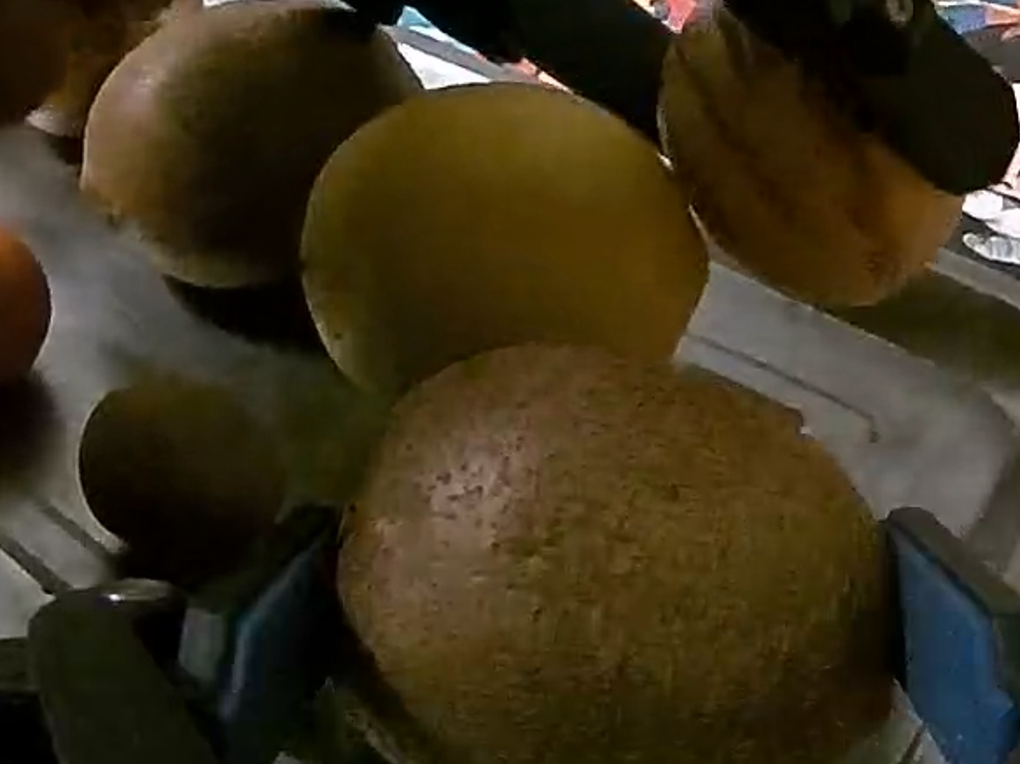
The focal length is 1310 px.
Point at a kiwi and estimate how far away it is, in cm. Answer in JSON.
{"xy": [613, 588], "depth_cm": 11.2}
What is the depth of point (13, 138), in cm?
27.0
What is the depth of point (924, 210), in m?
0.184
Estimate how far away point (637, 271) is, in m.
0.193
